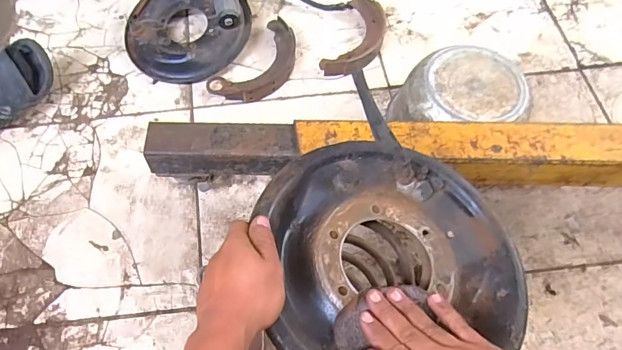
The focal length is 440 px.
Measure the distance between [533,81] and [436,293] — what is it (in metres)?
0.70

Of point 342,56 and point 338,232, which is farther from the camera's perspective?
point 342,56

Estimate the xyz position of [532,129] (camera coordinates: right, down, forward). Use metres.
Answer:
(0.321, -0.066, 0.708)

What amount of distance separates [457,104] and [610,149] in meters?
0.22

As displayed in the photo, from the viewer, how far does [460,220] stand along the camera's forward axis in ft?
1.60

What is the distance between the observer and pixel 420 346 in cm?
38.1

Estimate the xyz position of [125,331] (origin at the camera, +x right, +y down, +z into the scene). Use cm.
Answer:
(-29.8, 25.2, 66.6)

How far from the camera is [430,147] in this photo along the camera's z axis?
26.81 inches

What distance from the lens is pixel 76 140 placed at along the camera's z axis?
0.82 meters

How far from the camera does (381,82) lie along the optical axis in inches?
37.23

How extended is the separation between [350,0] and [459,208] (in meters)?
0.68

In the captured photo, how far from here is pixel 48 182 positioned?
2.524 feet

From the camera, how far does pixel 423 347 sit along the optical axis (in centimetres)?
38.0

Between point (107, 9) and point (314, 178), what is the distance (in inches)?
30.59

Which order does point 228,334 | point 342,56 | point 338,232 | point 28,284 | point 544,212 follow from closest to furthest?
point 228,334 < point 338,232 < point 28,284 < point 544,212 < point 342,56

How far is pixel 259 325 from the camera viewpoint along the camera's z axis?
13.50 inches

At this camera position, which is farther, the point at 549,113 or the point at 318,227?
the point at 549,113

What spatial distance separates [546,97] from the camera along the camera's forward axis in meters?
0.96

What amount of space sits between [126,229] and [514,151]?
2.065ft

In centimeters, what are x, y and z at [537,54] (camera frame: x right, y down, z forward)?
(45.9, -24.6, 100.2)

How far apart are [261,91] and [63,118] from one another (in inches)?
15.77

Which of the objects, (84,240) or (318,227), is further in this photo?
(84,240)

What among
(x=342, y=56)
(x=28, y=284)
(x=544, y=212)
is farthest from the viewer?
(x=342, y=56)
